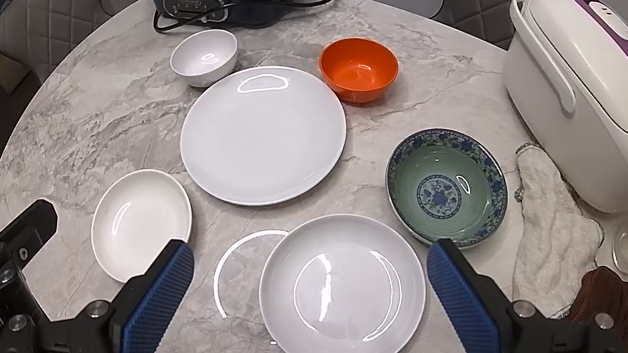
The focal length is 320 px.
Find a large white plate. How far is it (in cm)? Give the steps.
Pixel: (262, 135)
Opposite edges: (180, 136), (344, 136)
Span in pixels = 344 - 180 = 164 px
Actual span ~ 22.8 cm
Distance = focal length * actual span / span in pixels = 320 * 22.8 / 164 = 44.5 cm
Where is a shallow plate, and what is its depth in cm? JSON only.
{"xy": [146, 211], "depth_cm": 38.4}
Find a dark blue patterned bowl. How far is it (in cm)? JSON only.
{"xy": [446, 184], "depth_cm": 37.7}
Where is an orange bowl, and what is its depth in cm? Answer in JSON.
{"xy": [359, 68], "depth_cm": 48.0}
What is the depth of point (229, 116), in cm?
44.7
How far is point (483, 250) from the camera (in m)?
0.337
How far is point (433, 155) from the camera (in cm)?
38.1
